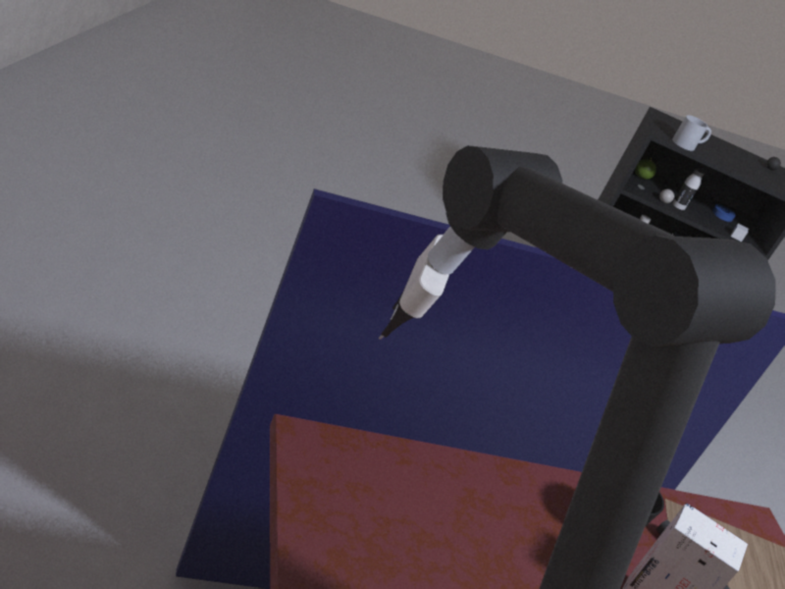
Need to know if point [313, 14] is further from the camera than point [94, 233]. yes
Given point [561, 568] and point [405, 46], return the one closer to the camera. point [561, 568]
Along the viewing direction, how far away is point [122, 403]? 2.25 metres
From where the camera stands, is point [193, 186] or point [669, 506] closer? point [669, 506]
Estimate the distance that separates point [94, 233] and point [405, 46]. 2.80 metres
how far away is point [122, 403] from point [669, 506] 1.32 metres
